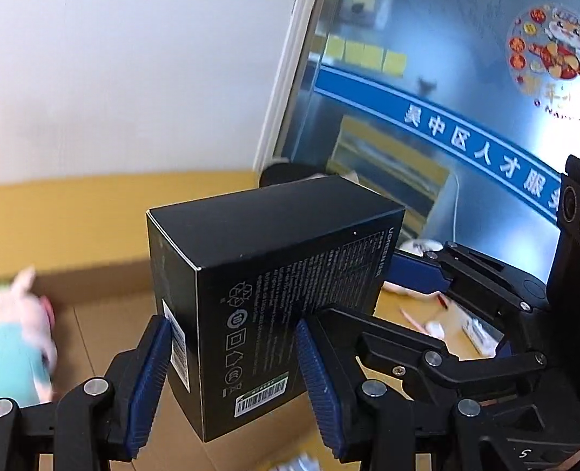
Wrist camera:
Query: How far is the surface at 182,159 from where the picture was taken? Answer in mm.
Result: 977
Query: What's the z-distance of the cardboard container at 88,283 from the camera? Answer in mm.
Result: 415
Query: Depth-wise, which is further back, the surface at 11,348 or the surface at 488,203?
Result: surface at 488,203
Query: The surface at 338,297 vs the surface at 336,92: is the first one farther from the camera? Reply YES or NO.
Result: NO
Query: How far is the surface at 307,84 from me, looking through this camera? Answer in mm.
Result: 1083
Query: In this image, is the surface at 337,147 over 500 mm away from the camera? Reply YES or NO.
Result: YES
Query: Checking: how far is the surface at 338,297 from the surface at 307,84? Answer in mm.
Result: 1107
